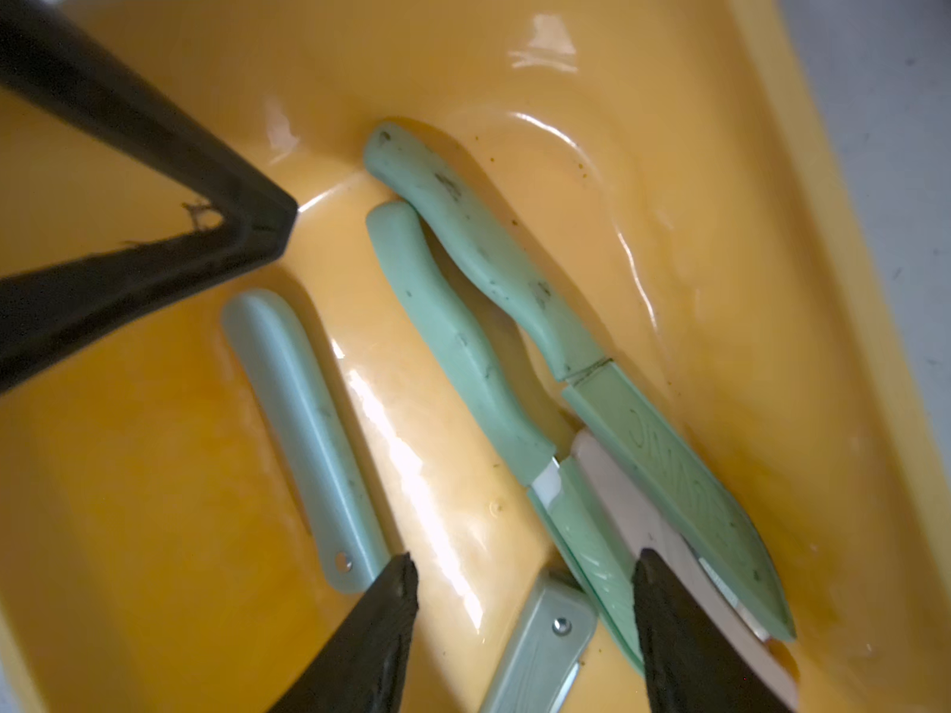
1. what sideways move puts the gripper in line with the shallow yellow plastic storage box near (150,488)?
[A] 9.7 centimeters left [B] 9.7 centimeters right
A
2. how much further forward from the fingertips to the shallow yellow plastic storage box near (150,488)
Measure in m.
0.015 meters
